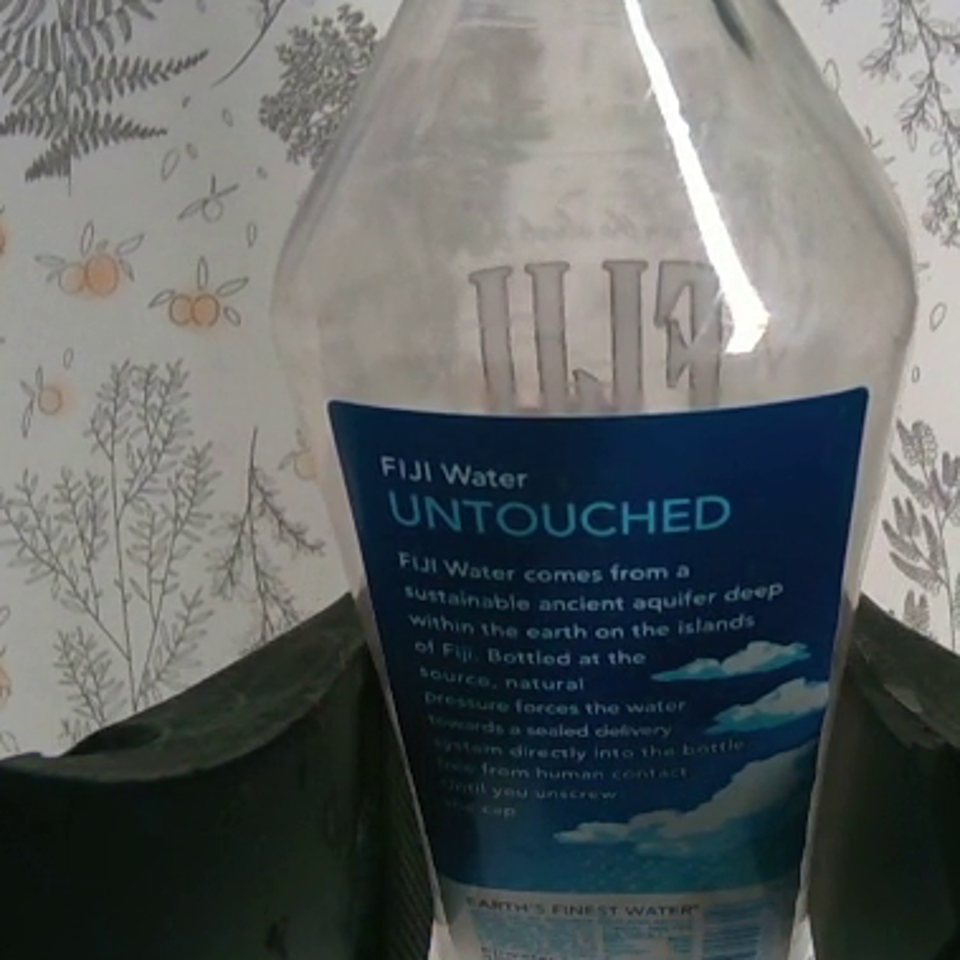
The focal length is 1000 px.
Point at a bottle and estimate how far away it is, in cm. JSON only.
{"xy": [599, 287], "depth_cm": 7.3}
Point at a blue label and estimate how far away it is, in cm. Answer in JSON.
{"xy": [609, 591], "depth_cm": 8.0}
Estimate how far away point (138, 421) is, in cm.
30.9
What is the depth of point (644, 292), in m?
0.073
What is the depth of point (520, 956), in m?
0.114
